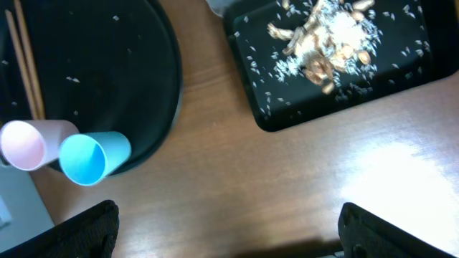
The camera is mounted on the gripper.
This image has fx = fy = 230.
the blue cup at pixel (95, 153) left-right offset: 8.8 in left
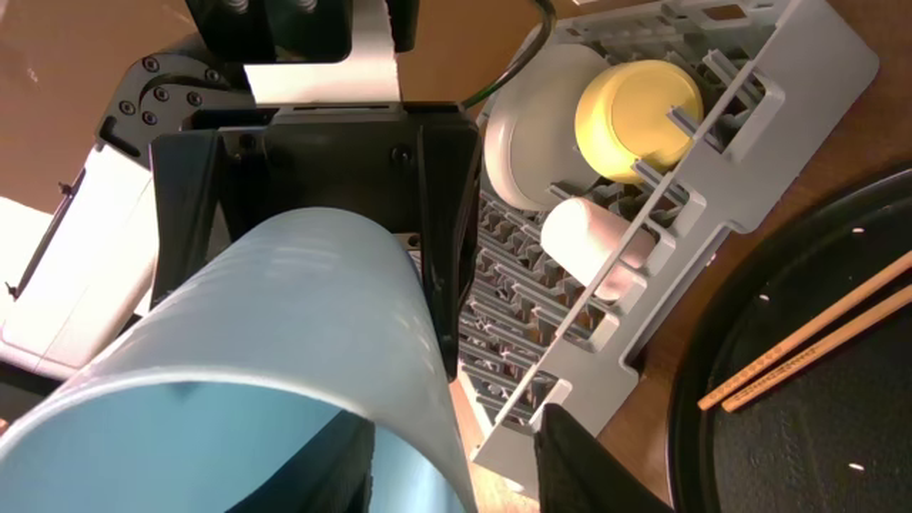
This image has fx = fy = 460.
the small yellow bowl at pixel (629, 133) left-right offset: 6.2 in right
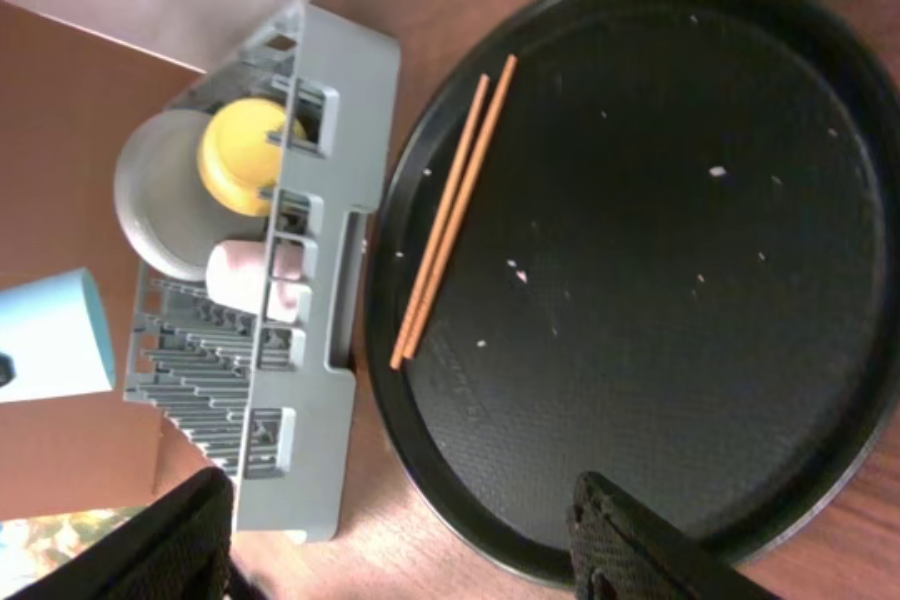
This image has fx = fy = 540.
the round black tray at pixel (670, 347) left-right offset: 5.6 in right
